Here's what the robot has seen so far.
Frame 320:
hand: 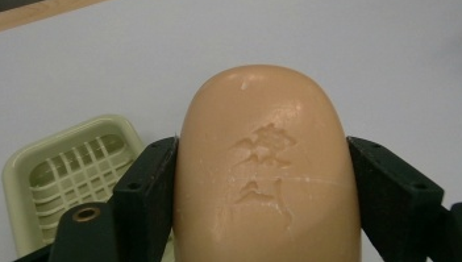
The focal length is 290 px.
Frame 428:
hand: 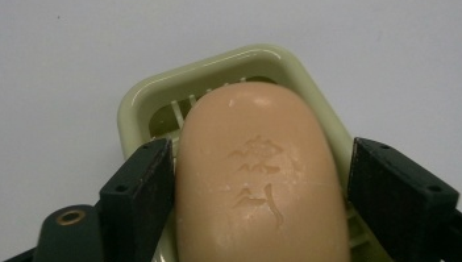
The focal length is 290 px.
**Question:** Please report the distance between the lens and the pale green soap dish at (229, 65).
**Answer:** From the viewpoint of this photo, the pale green soap dish at (229, 65) is 134 mm away.

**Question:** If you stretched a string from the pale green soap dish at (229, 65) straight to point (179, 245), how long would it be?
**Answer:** The Euclidean distance from the pale green soap dish at (229, 65) to point (179, 245) measures 85 mm.

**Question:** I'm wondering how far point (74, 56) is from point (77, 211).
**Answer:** The straight-line distance between point (77, 211) and point (74, 56) is 147 mm.

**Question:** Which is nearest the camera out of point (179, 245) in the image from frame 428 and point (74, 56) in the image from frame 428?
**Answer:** For point (179, 245) in the image from frame 428 versus point (74, 56) in the image from frame 428, closer to the camera is point (179, 245) in the image from frame 428.

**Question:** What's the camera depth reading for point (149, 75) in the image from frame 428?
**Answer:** Seen from the camera, point (149, 75) in the image from frame 428 lies at a depth of 171 mm.

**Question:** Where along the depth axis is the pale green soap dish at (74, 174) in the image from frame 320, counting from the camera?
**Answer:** From the look of it, the pale green soap dish at (74, 174) in the image from frame 320 is 195 mm from the camera.

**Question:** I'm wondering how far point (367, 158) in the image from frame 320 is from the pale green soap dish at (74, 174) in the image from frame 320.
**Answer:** The direct distance between the pale green soap dish at (74, 174) in the image from frame 320 and point (367, 158) in the image from frame 320 works out to 187 mm.

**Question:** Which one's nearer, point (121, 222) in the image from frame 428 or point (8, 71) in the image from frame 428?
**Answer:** Comparing how far point (121, 222) in the image from frame 428 and point (8, 71) in the image from frame 428 are from the camera, the nearer is point (121, 222) in the image from frame 428.

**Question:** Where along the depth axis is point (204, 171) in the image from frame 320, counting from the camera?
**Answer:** The z-distance from the camera to point (204, 171) in the image from frame 320 is 78 mm.

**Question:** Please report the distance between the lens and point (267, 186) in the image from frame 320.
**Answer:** The range from the camera to point (267, 186) in the image from frame 320 is 74 mm.

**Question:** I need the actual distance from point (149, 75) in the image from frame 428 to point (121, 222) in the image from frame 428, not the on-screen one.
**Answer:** Going straight from point (149, 75) in the image from frame 428 to point (121, 222) in the image from frame 428 covers 122 mm.

